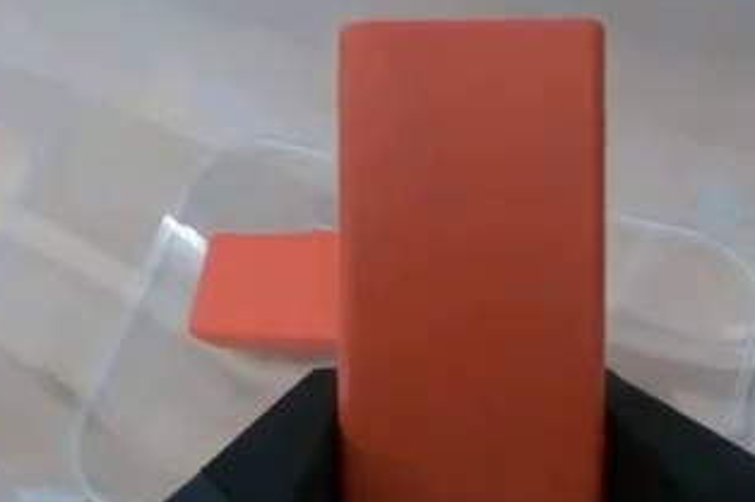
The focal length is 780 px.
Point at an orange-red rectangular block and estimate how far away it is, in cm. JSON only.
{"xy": [472, 94], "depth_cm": 8.5}
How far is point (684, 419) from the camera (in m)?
0.09
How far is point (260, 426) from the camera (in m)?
0.08
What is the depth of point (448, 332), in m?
0.09
